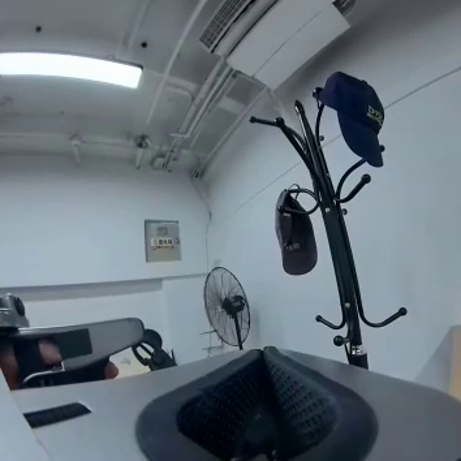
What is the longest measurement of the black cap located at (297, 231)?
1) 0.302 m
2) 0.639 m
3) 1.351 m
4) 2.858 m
1
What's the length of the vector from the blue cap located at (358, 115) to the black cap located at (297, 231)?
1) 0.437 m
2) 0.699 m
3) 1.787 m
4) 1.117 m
1
